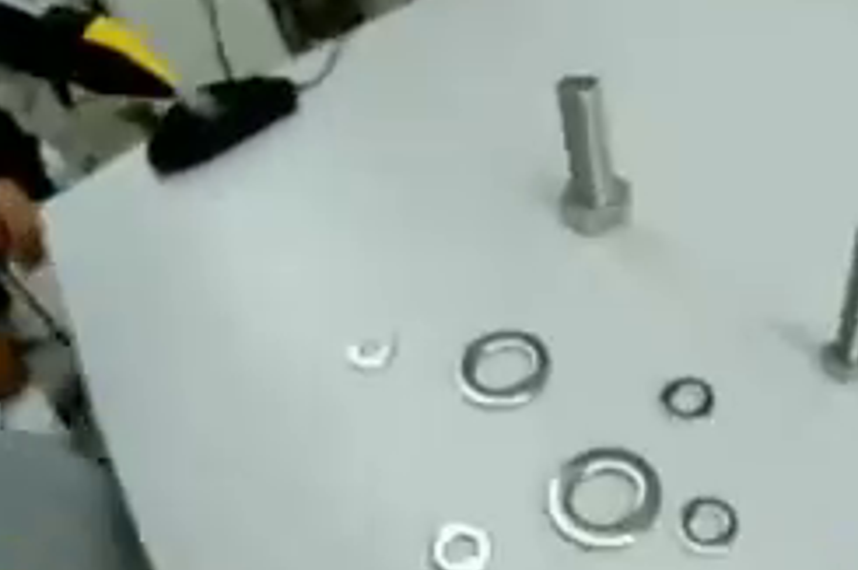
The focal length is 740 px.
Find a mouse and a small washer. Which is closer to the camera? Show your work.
Mouse: pixel (218, 113), depth ≈ 45.8 cm
Small washer: pixel (509, 340), depth ≈ 28.1 cm
Compare the depths: 28.1 < 45.8
Closer to the camera: small washer
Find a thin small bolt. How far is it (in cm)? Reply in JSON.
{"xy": [849, 347], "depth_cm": 21.9}
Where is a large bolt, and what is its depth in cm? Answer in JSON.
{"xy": [593, 208], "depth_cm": 29.0}
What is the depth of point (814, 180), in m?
0.297
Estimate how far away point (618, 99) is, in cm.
39.2
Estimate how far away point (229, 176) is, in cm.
44.6
